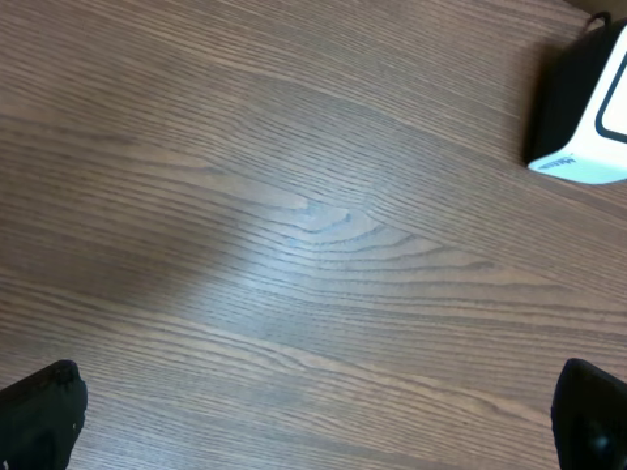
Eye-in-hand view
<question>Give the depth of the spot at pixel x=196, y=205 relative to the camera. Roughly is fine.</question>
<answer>around 13 in</answer>
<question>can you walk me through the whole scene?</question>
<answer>the camera looks down at a brown wood-grain surface with a soft patch of glare near the middle. a white and black boxy object is partly in view at the top right. two dark gripper tips show at the lower left and lower right edges.</answer>
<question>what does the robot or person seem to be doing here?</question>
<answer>no clear task is visible, the gripper is just open over a mostly empty surface.</answer>
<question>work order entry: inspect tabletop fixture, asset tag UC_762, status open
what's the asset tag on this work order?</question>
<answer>it's UC_762</answer>
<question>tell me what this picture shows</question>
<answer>a mostly bare wood-grain surface seen from above, with part of a black and white device-like object in the top right corner and dark gripper tips at the lower edges.</answer>
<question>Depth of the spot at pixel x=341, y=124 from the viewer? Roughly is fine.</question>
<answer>around 14 in</answer>
